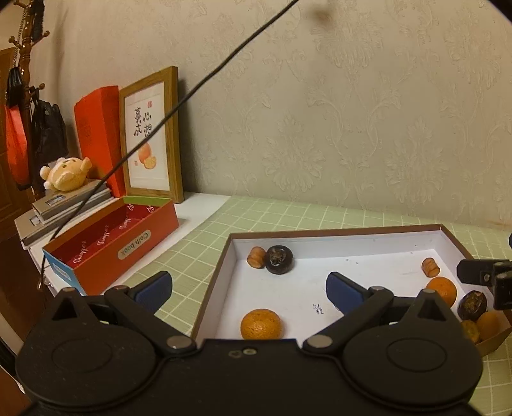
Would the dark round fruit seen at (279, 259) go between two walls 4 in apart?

Yes.

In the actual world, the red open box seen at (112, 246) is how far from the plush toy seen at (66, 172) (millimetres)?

494

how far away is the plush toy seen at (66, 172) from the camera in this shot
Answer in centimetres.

57.6

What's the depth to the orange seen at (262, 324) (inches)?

8.0

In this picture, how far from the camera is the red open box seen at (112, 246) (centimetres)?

31.4

